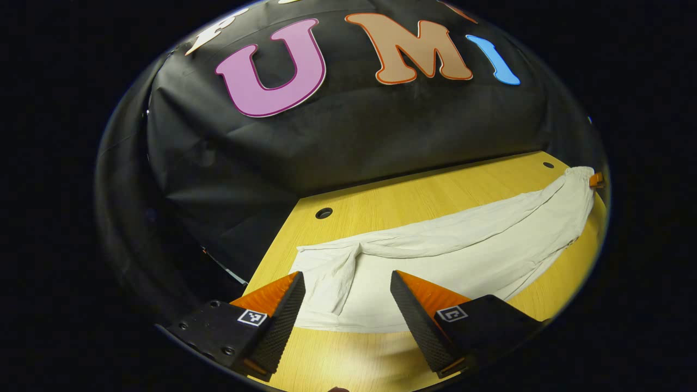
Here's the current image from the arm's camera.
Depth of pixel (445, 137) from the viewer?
About 16in

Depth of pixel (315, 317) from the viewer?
About 8in

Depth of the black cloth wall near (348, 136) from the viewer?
About 17in

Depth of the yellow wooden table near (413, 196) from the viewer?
About 18in

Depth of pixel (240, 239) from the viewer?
About 24in

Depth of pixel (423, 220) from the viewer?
About 14in

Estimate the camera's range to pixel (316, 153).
About 18in

